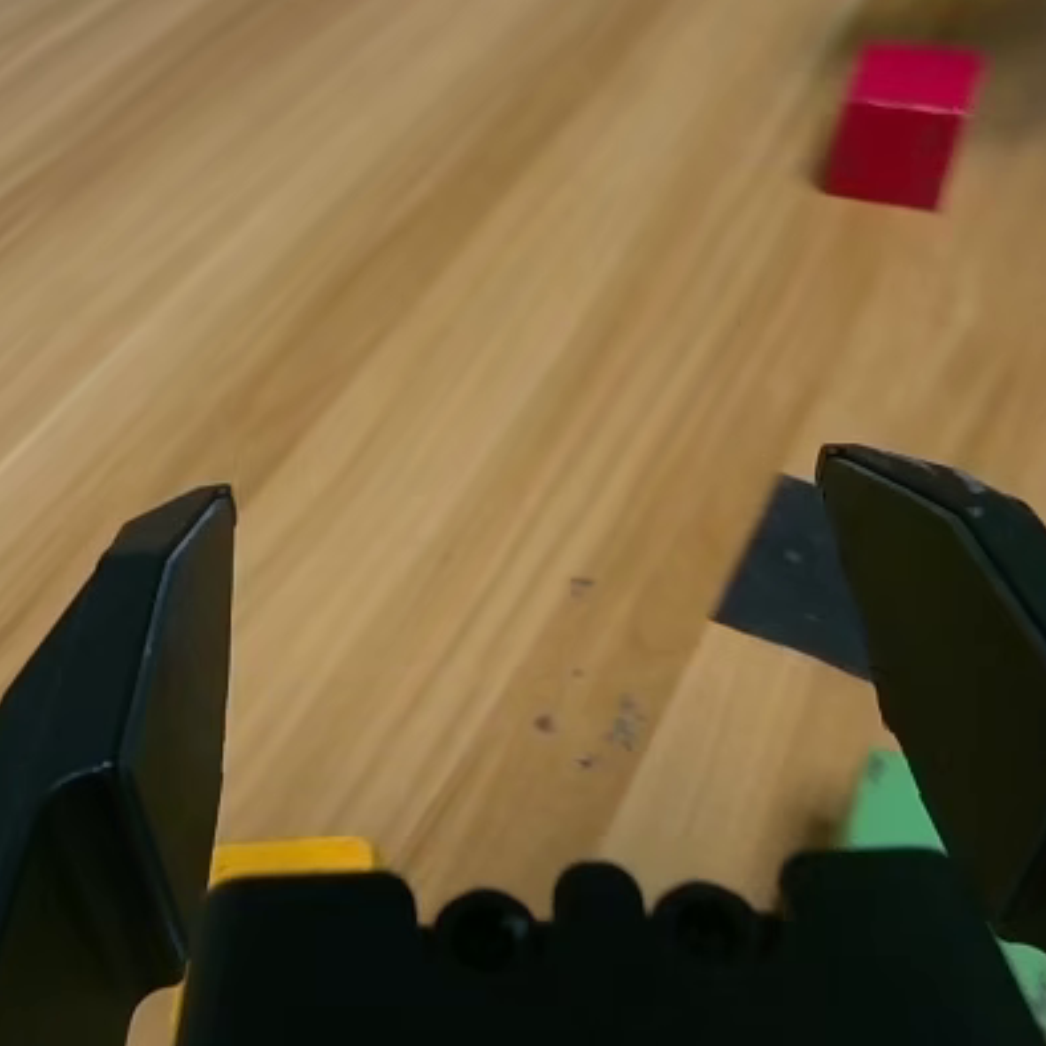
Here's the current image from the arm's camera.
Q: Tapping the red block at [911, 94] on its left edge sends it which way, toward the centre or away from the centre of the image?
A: away from the centre
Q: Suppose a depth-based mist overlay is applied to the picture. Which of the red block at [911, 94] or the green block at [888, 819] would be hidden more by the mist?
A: the red block
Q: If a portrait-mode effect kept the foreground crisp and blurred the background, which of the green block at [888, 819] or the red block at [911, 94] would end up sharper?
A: the green block
